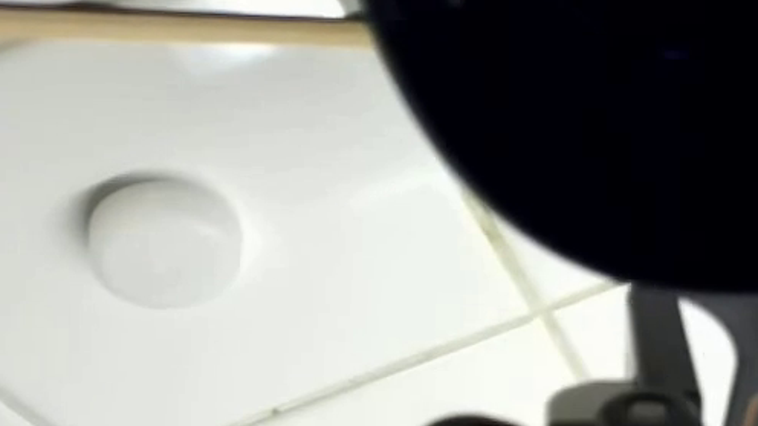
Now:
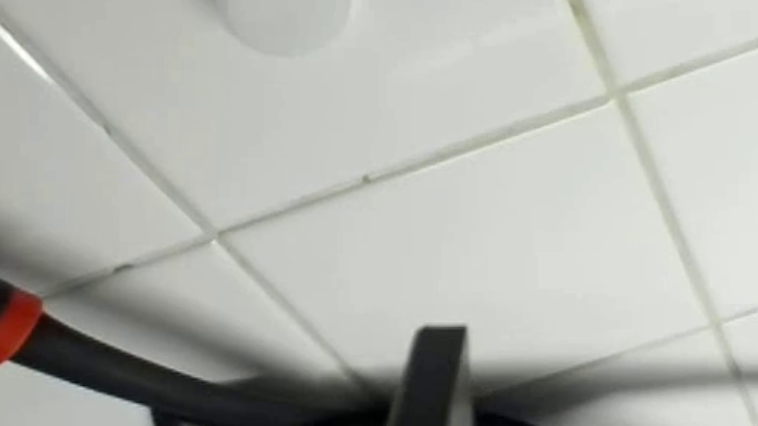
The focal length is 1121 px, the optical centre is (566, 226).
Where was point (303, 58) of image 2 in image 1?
[195, 301]
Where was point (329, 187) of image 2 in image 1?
[235, 421]
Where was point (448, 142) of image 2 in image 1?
[362, 370]
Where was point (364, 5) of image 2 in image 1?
[258, 247]
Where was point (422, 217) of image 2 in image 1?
out of view
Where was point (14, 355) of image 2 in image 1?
out of view
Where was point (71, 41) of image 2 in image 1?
out of view
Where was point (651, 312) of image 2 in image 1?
out of view
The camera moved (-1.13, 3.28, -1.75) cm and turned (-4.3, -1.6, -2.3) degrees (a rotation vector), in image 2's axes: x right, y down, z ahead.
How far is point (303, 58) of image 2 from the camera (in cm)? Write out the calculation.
In image 1: (195, 301)
Lens distortion: small
Without the rotation = (195, 301) rotated by (4.3, 1.6, 2.3) degrees = (229, 202)
Shift in y = 202 - 58 = 144 px
Pixels from centre = 202 - 226 = -24 px
Depth = (focal length * move down - pixels from centre * move ahead) / shift = (1121 * 3.28 - (-24) * (-1.75)) / 144 = (3676.88 - 42) / 144 = 3634.88 / 144 = 25.2 cm
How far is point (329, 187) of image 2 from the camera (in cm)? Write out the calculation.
In image 1: (235, 421)
Lens distortion: small
Without the rotation = (235, 421) rotated by (4.3, 1.6, 2.3) degrees = (266, 322)
Shift in y = 322 - 187 = 135 px
Pixels from centre = 322 - 226 = 96 px
Depth = (focal length * move down - pixels from centre * move ahead) / shift = (1121 * 3.28 - 96 * (-1.75)) / 135 = (3676.88 - (-168)) / 135 = 3844.88 / 135 = 28.5 cm
